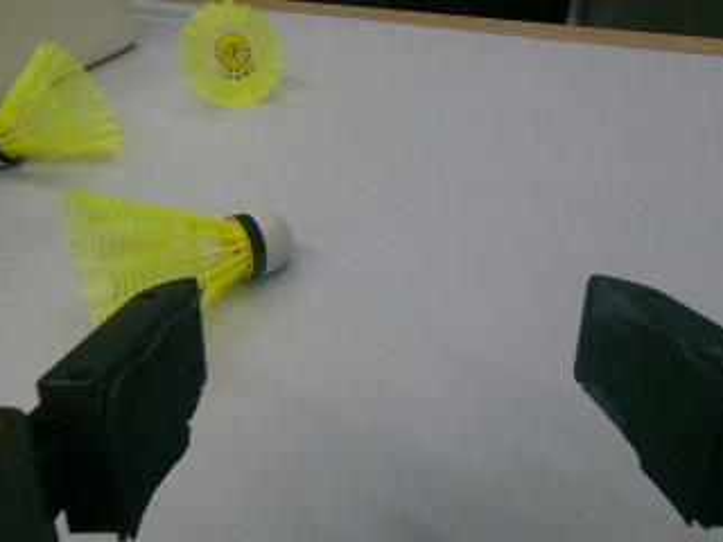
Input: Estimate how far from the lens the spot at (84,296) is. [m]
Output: Its depth is about 0.20 m.
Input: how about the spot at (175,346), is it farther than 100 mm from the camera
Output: Nope.
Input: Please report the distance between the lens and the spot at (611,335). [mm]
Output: Estimated at 87 mm.
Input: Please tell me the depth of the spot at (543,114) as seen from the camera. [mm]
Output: 305 mm, roughly.
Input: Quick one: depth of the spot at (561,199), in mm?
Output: The camera is 241 mm from the spot at (561,199).
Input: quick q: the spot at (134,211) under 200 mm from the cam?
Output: Yep.
